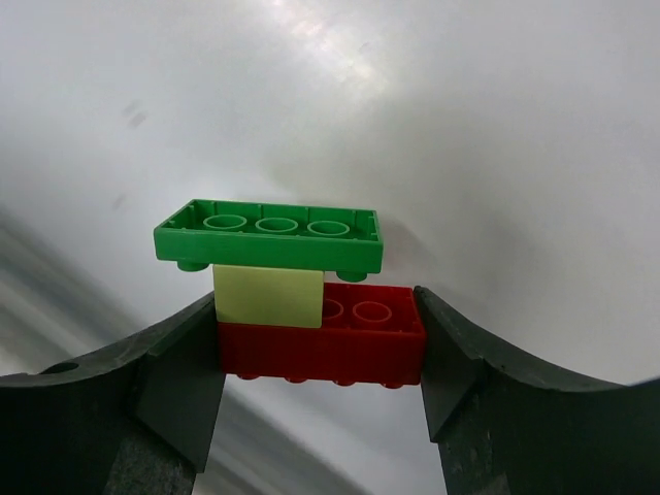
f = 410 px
| the spot at pixel [492, 450] distance from lens | 7.0 centimetres |
| red brick pixel | [351, 335] |
